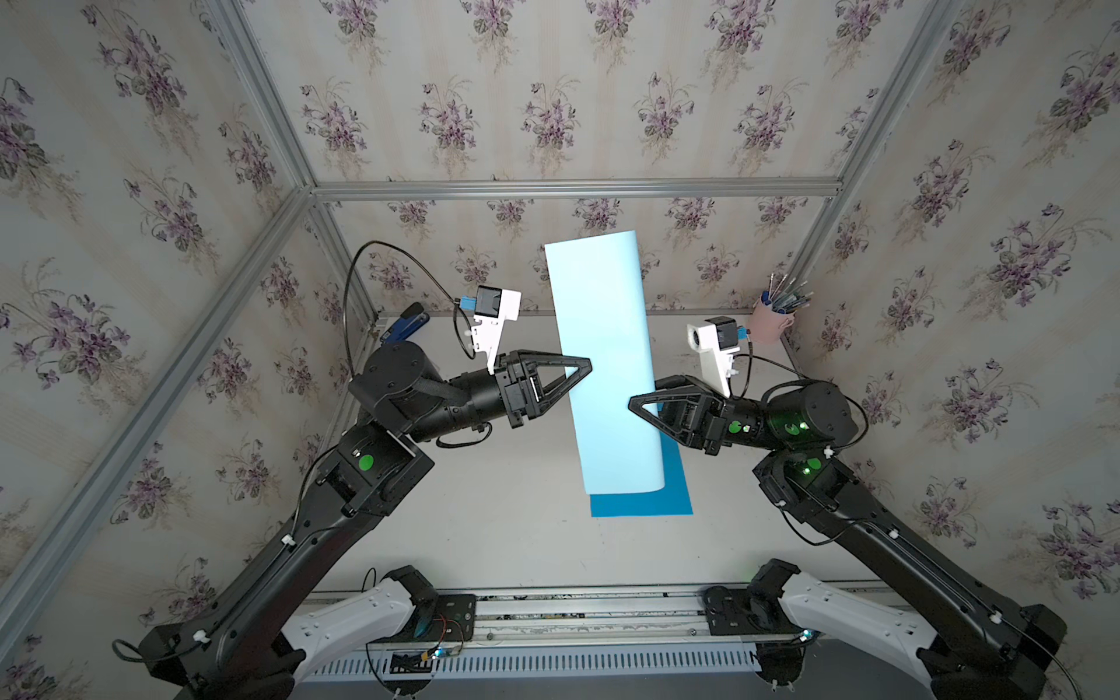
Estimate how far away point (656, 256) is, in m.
1.146
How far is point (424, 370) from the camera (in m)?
0.380
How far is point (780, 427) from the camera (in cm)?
46.1
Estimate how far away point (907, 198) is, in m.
0.830
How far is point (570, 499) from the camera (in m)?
0.883
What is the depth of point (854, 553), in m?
0.473
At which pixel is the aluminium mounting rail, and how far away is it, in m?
(673, 618), 0.762 m
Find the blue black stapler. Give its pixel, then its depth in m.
(410, 321), 1.163 m
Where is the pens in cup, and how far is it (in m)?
(784, 297), 1.131 m
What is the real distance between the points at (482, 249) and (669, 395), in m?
0.797
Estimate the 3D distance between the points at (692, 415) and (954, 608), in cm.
29.6
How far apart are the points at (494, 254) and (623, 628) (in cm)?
88.1
